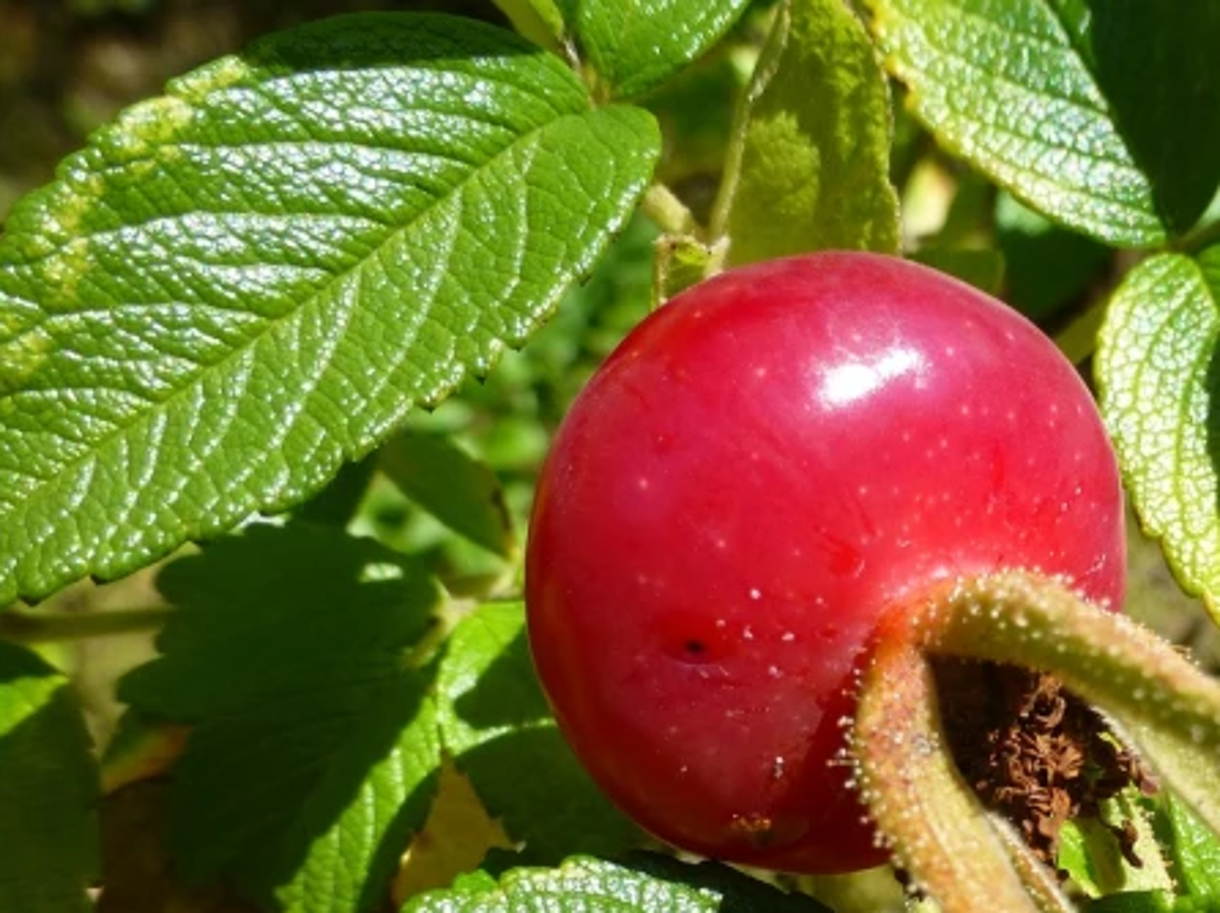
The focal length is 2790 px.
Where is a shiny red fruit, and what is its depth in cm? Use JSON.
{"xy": [794, 531], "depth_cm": 11.1}
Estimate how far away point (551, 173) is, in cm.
12.4
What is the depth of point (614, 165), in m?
0.12
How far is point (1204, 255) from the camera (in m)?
0.14
